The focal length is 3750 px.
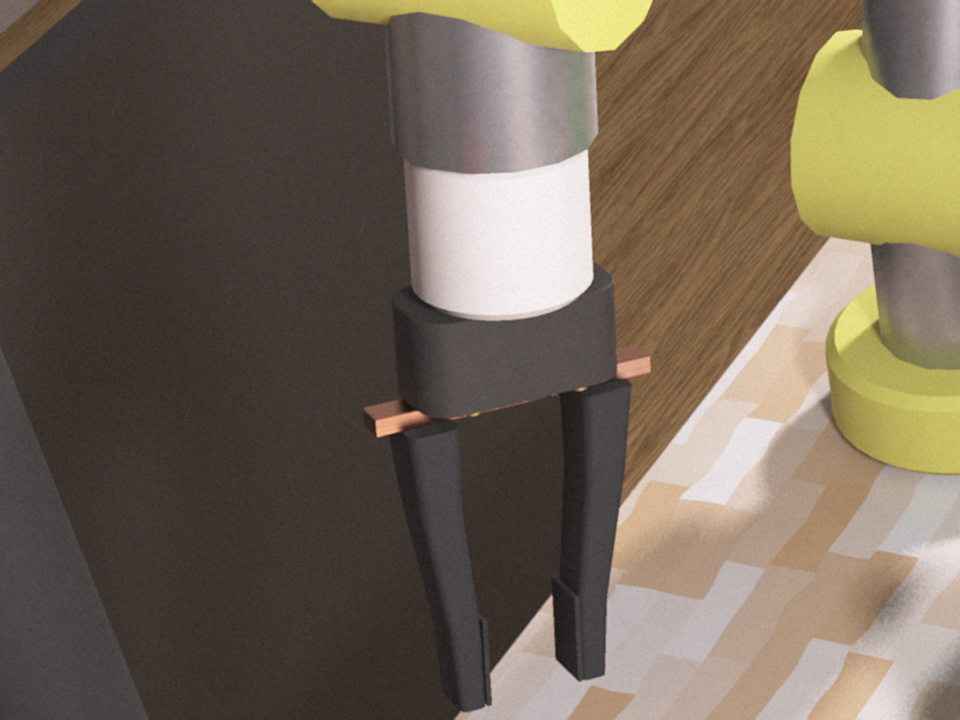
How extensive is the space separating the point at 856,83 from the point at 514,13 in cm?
34.4

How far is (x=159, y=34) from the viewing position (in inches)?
58.68

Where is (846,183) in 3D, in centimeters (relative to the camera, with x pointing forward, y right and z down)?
(132.5, 12.9, -6.2)

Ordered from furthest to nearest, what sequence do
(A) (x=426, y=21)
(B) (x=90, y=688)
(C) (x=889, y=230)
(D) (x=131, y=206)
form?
(D) (x=131, y=206) > (C) (x=889, y=230) > (A) (x=426, y=21) > (B) (x=90, y=688)

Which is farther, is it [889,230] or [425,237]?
[889,230]

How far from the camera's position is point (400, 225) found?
1681mm

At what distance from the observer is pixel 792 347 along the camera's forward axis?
57.22 inches

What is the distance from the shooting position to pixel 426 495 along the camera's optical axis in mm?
1083

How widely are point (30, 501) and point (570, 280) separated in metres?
0.25

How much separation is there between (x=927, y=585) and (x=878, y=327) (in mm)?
120

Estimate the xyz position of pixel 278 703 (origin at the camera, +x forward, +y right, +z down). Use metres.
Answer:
(1.650, -0.089, 0.151)

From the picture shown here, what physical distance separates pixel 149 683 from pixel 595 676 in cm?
45.7

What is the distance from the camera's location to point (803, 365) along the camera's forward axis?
4.731 feet

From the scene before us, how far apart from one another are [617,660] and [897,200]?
0.19 metres

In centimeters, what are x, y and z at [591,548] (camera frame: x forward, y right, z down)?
(111.5, 3.3, 5.6)

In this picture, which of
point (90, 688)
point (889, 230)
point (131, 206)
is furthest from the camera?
point (131, 206)

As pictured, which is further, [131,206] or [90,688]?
[131,206]

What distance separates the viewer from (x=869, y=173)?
1319 mm

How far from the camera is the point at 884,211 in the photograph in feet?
4.34

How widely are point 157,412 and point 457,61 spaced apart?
0.53 metres

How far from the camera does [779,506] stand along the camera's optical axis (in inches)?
53.86

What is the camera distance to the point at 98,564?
1.51m

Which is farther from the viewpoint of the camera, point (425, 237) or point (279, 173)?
point (279, 173)
